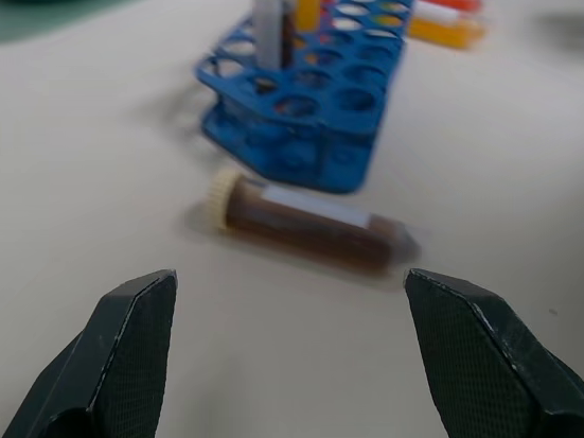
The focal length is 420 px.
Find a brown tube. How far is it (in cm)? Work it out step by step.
Pixel: (248, 208)
Opposite edges: (209, 194), (408, 257)
Apparent span = sqrt((408 - 209)^2 + (257 - 194)^2) = 209 px
Real span ≈ 11.3 cm
Distance = focal length * real span / apparent span = 420 * 11.3 / 209 = 22.7 cm
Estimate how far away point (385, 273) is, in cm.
21.8
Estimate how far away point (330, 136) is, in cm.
24.8
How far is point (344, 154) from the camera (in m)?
0.275
